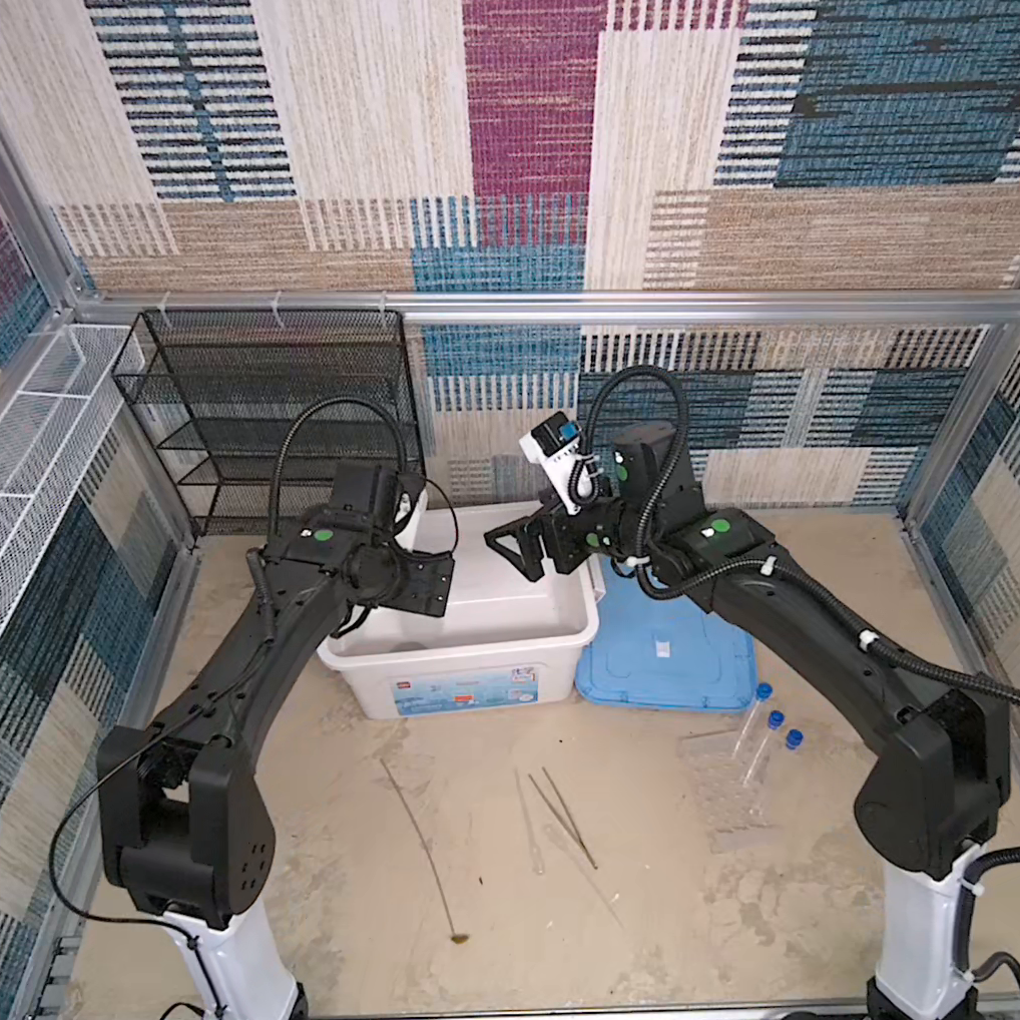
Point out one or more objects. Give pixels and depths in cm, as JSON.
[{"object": "metal tweezers", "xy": [574, 832], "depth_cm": 90.1}]
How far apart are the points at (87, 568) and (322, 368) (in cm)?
40.6
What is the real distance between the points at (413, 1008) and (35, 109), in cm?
101.7
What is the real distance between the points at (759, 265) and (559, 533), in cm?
50.0
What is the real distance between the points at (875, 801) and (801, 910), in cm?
37.1
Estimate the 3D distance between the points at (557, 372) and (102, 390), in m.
0.577
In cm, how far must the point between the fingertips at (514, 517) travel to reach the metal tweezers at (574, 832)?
37.9
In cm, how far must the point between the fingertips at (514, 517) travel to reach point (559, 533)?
10.9
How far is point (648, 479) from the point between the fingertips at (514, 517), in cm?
20.7
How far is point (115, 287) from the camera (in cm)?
95.4
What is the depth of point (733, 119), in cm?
82.5
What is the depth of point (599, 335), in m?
1.038
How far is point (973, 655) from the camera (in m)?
1.126
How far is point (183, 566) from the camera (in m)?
1.231
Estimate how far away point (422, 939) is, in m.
0.824
